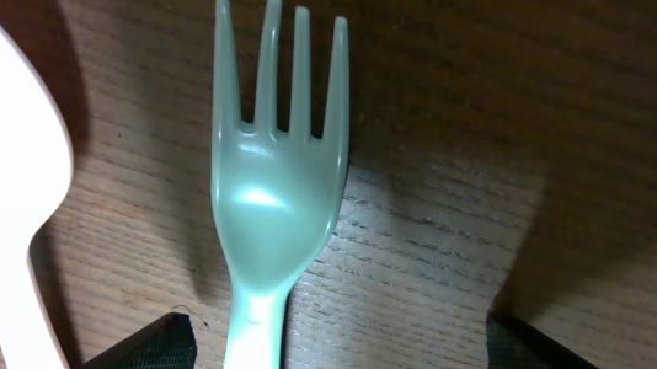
Prompt: distance from camera to the surface at x=81, y=354?
Response: 4.9 inches.

Prompt: Let me know the depth of the surface at x=458, y=7.
Response: 2.4 inches.

Prompt: Taking 7 inches as the threshold, is the surface at x=642, y=203 beyond it from the camera?
Response: Nope.

Prompt: Please compare the surface at x=96, y=342 and the surface at x=389, y=326 and say which is nearer to the camera.
Response: The surface at x=389, y=326.

Prompt: What distance separates the surface at x=642, y=203 from the surface at x=458, y=7?
Response: 2.0 inches.

Prompt: How far into the scene is the surface at x=70, y=289, counting from the camera?
Response: 4.3 inches.

Prompt: depth of the surface at x=154, y=332
Response: 3.1 inches.

